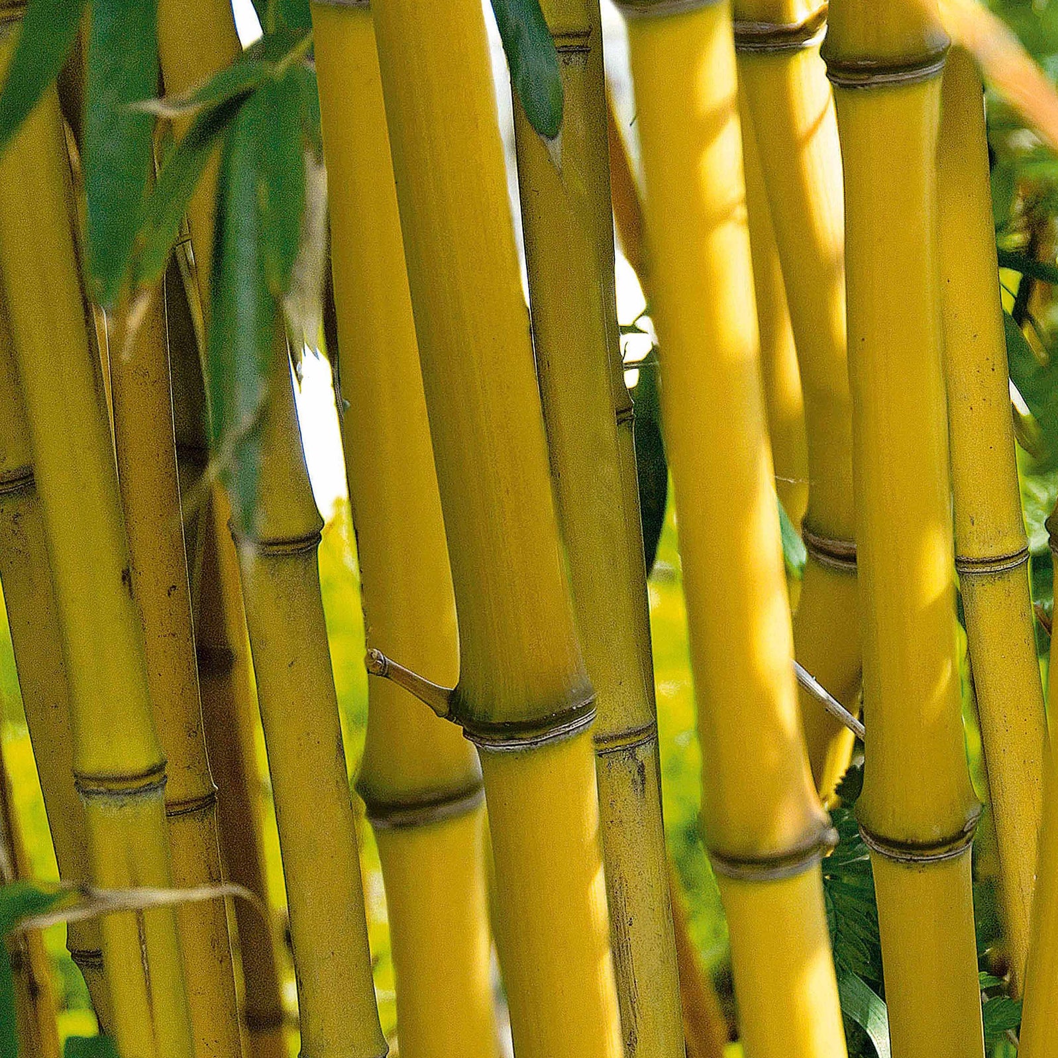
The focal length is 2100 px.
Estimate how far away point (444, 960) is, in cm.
77.3
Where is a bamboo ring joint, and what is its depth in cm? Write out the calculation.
Location: (774, 861)
Opposite edges: (715, 873), (835, 843)
Size in pixels = √((835 − 715)² + (873 − 843)²) = 124 px
Physical size ≈ 4.5 cm
Distance = focal length × physical size / size in pixels = 2100 × 4.5 / 124 = 76.2 cm
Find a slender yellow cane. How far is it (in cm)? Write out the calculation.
Location: (986, 500)
Opposite edges: (958, 49), (1015, 986)
Size in pixels = √((1015 − 958)² + (986 − 49)²) = 939 px
Physical size ≈ 40.4 cm
Distance = focal length × physical size / size in pixels = 2100 × 40.4 / 939 = 90.4 cm
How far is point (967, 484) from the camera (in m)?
0.907
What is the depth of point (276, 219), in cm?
58.2
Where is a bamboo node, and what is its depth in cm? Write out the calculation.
Location: (530, 727)
Opposite edges: (466, 737), (595, 717)
Size in pixels = √((595 − 466)² + (737 − 717)²) = 131 px
Physical size ≈ 4.2 cm
Distance = focal length × physical size / size in pixels = 2100 × 4.2 / 131 = 67.3 cm
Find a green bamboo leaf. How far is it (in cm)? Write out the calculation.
Location: (240, 307)
Opposite edges: (240, 525), (258, 92)
Size in pixels = √((258 − 240)² + (525 − 92)²) = 433 px
Physical size ≈ 12.0 cm
Distance = focal length × physical size / size in pixels = 2100 × 12.0 / 433 = 58.2 cm
